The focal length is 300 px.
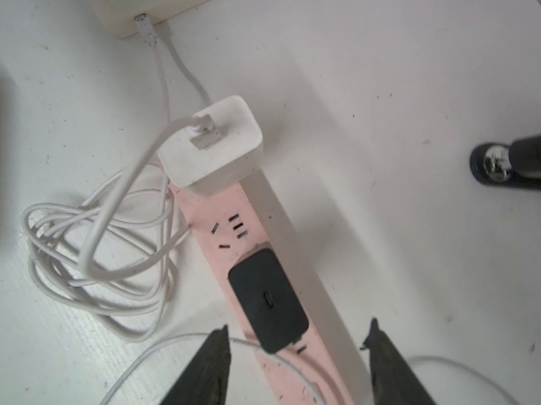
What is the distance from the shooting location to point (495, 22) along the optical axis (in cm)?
26.2

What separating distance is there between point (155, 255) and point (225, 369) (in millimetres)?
147

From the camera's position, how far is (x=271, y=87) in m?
0.251

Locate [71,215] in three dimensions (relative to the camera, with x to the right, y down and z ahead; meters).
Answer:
(-0.146, 0.008, 0.236)

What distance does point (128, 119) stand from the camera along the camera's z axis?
9.72 inches

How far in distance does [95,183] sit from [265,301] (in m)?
0.168

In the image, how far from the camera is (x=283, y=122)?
0.250 metres

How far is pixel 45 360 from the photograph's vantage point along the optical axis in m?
0.236

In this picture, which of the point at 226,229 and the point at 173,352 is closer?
the point at 226,229

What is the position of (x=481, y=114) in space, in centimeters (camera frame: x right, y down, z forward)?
(19.6, -7.6, 25.6)

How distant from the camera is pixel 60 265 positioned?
24.0cm

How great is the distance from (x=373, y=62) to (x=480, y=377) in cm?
26.5

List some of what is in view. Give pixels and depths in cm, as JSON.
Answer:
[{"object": "black charger", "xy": [266, 296], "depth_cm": 16.3}]

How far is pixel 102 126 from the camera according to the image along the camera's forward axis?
24.6 centimetres

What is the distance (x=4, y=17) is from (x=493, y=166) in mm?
422

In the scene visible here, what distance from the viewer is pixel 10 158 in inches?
9.57

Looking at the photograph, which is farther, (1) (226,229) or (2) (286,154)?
(2) (286,154)
